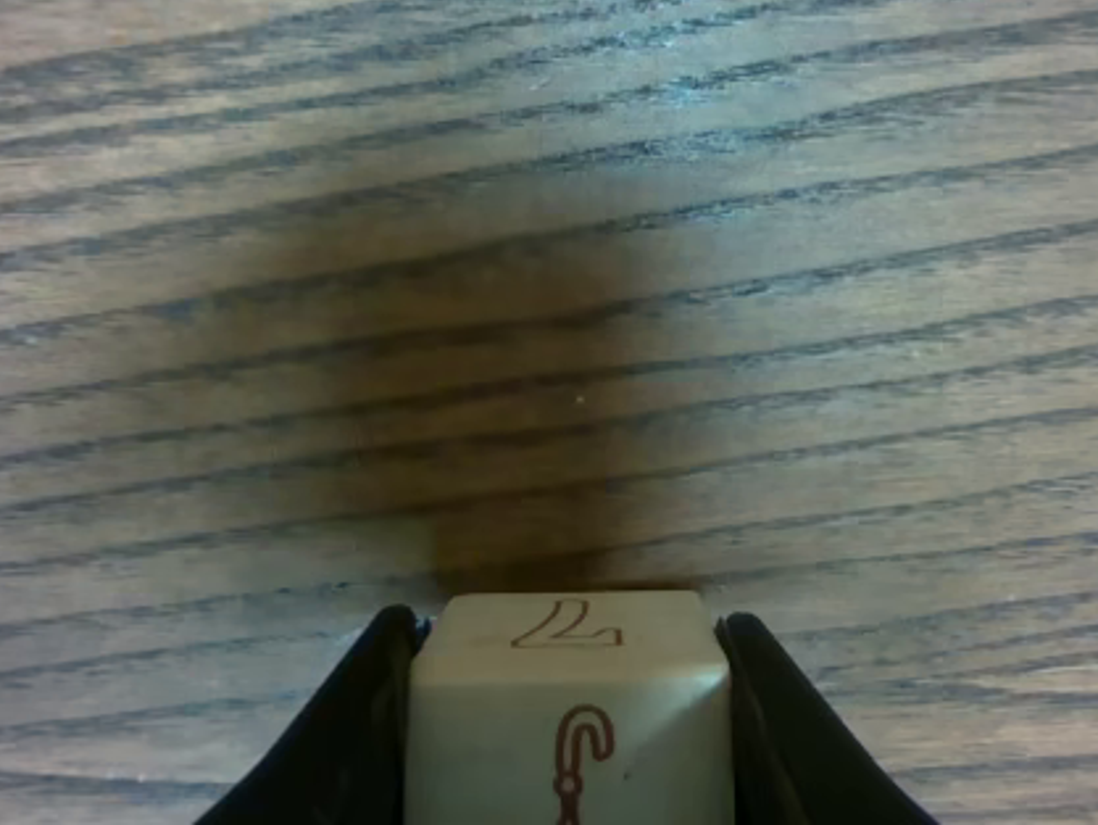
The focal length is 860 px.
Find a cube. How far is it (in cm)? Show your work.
Location: (567, 720)
Edges: (412, 707), (728, 707)
Size in pixels = 728 − 412 = 316 px
Actual size ≈ 2.9 cm
Depth = focal length × actual size / size in pixels = 860 × 2.9 / 316 = 7.9 cm
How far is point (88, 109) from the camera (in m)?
0.102
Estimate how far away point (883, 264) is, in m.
0.110
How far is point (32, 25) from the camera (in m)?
0.101
